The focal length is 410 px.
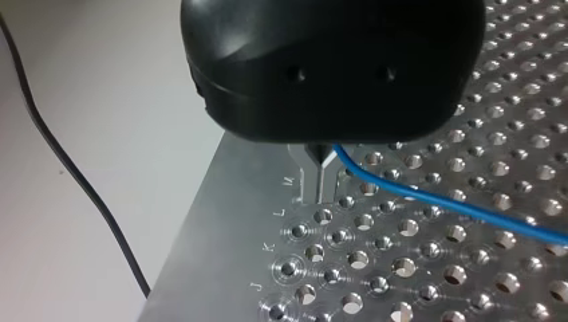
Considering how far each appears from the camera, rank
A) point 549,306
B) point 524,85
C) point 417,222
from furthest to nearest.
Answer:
point 524,85 → point 417,222 → point 549,306

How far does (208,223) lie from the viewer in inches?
8.28

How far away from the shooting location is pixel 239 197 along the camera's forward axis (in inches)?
8.56

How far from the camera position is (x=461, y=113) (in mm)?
227

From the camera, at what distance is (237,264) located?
193 millimetres

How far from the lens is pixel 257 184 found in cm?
22.1

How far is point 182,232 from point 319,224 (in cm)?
7.0

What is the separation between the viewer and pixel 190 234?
208 millimetres

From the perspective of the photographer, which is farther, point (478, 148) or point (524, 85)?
point (524, 85)

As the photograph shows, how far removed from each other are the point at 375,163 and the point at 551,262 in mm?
89

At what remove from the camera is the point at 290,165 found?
0.225 meters

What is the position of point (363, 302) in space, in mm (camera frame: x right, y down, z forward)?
(32, 54, 172)

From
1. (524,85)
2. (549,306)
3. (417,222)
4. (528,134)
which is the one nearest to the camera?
(549,306)

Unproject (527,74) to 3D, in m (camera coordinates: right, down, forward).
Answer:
(0.139, -0.058, 0.238)

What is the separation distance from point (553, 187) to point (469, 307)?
75mm

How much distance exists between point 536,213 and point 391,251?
6.7cm

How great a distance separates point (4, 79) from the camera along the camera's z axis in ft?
1.242

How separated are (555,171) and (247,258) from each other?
0.153 m

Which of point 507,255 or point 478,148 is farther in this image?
point 478,148

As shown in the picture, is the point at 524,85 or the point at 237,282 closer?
the point at 237,282

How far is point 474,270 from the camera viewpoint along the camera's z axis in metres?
0.173

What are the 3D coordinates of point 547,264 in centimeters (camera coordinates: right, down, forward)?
(10.7, 3.8, 16.9)
